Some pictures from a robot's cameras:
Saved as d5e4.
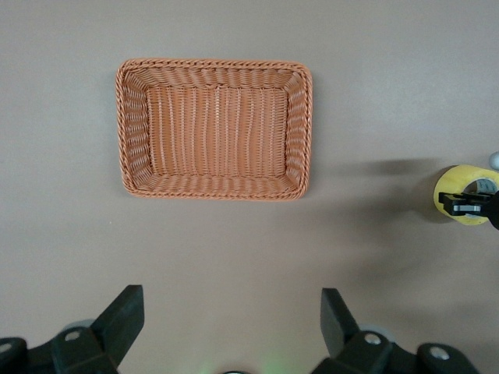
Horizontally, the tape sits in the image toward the right.
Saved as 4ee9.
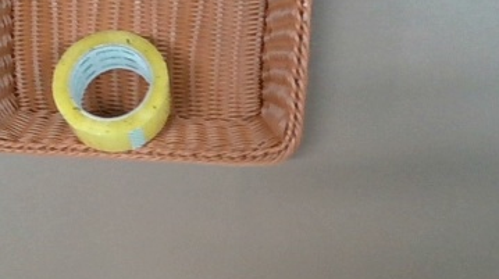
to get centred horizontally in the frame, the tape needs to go right.
